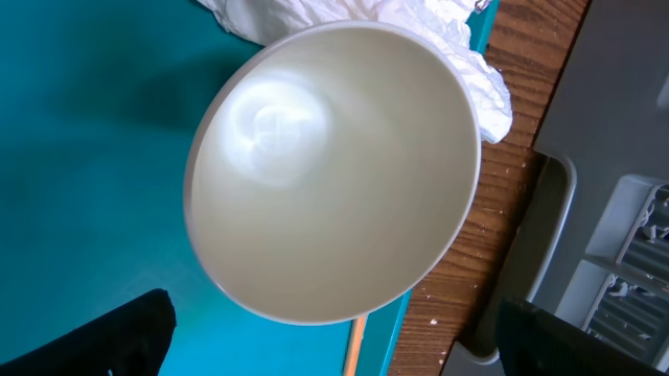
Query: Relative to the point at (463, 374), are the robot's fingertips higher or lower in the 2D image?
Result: higher
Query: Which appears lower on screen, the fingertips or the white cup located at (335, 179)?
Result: the fingertips
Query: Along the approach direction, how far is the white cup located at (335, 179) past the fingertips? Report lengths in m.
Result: 0.049
